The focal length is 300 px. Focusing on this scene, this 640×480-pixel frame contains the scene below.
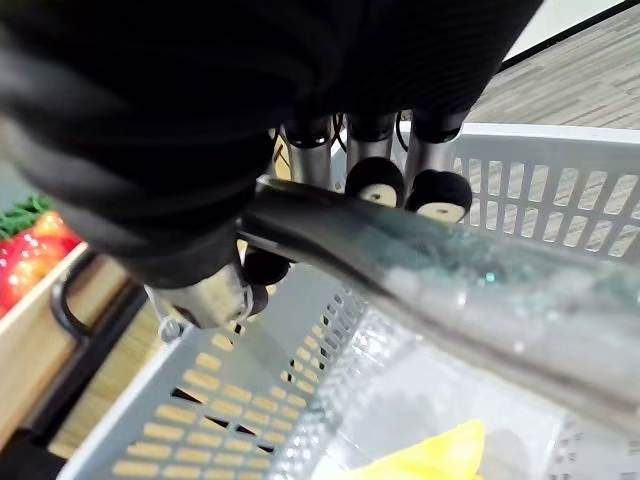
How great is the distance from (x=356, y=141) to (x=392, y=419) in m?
0.262

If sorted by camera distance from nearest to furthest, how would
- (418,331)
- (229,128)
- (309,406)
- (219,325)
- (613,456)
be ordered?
(229,128), (418,331), (219,325), (613,456), (309,406)

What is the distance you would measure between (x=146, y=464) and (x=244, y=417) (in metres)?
0.072

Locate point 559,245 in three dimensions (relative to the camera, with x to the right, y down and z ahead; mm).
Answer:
(192, -4, 237)

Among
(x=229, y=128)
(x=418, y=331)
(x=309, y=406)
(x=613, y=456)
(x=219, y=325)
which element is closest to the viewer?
(x=229, y=128)

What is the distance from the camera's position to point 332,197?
0.300ft

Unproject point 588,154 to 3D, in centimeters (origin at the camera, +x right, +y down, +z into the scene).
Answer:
(16.4, -5.8, 18.0)

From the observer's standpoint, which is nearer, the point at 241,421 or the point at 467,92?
the point at 467,92

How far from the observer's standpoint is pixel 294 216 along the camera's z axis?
0.298ft

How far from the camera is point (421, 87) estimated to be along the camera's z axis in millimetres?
77

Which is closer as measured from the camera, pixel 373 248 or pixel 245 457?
pixel 373 248

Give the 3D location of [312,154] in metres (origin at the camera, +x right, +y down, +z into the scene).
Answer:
(0.000, -0.035, 0.110)

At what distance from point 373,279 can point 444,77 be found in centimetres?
5.2

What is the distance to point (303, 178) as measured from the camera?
120mm

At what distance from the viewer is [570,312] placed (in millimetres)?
60

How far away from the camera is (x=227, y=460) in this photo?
0.232 m

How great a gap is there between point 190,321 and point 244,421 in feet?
0.580

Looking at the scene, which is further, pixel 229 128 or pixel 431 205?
pixel 431 205

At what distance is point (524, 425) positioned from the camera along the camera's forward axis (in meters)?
0.252

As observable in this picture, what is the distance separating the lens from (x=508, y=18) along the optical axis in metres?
0.062

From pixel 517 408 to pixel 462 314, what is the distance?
0.270 metres

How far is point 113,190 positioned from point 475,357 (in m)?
0.081

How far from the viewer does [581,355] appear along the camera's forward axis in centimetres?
5.8
